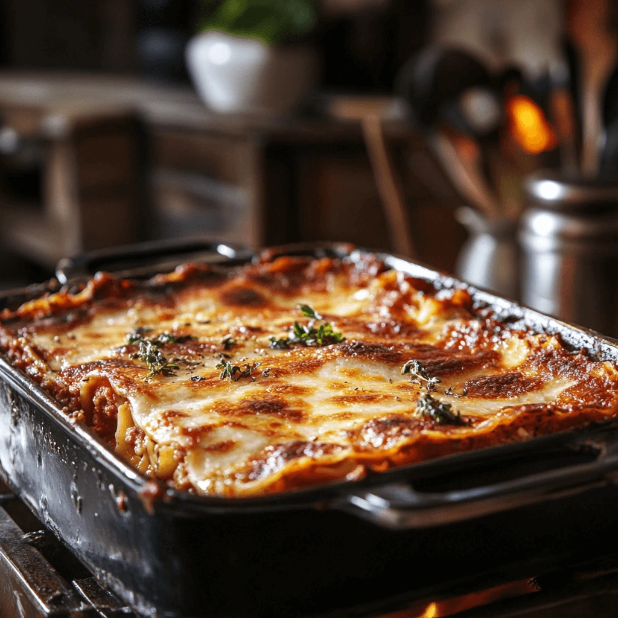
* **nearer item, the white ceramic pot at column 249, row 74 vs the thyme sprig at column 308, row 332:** thyme sprig
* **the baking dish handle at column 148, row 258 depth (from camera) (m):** 0.902
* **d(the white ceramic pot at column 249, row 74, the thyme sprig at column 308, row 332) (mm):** 661
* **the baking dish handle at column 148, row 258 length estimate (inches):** 4.9
